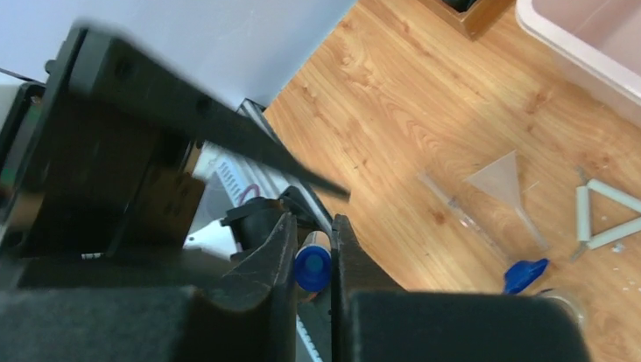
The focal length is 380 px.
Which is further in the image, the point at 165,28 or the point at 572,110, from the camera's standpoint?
the point at 165,28

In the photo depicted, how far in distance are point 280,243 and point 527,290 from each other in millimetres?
361

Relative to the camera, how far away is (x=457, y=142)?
451mm

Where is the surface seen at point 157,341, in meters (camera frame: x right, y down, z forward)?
(-0.013, 0.013, 0.032)

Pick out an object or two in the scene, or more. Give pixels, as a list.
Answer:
- blue-capped vial (314,263)

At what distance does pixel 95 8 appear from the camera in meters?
0.472

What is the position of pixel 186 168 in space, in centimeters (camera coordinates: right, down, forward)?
(-6.2, -0.6, 17.8)

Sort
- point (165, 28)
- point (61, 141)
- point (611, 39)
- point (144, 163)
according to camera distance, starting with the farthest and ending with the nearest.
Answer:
point (165, 28), point (611, 39), point (144, 163), point (61, 141)

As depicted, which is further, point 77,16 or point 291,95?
point 291,95

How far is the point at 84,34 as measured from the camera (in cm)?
12.0

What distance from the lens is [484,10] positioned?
428 mm

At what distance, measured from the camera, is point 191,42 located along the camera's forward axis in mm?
567

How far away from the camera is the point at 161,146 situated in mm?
159

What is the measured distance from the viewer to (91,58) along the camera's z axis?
4.66 inches

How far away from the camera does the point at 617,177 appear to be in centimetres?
35.2

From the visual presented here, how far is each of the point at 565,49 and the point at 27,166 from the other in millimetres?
325

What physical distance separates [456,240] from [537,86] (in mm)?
196

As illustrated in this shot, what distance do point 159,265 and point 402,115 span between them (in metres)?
0.409
